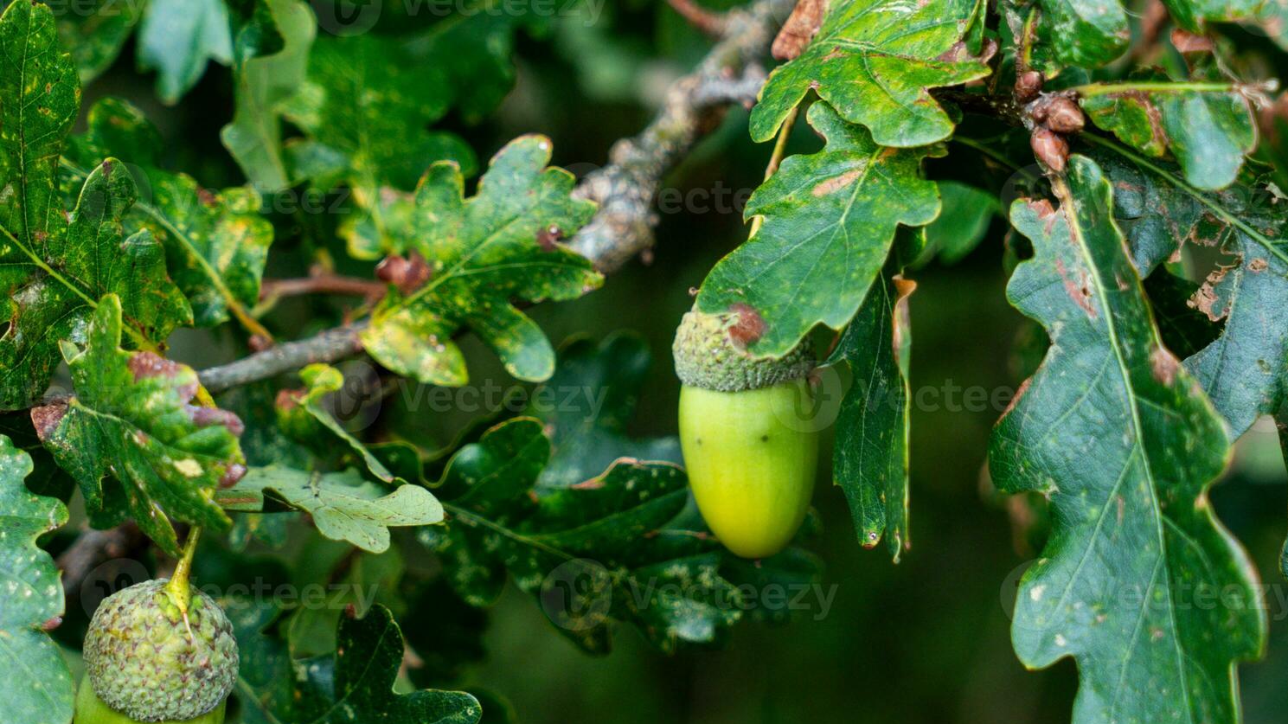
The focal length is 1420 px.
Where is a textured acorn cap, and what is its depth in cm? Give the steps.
Position in the image: (160, 654)
Edges: (85, 637), (235, 670)
Span in pixels = √((235 - 85)² + (670 - 637)²) = 154 px
Real span ≈ 1.9 cm
Distance = focal length × real span / span in pixels = 1420 × 1.9 / 154 = 17.5 cm
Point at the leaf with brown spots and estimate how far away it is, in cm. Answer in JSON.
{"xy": [1124, 504], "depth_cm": 16.3}
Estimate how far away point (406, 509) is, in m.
0.172
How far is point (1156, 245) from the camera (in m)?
0.181
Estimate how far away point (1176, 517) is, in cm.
15.8
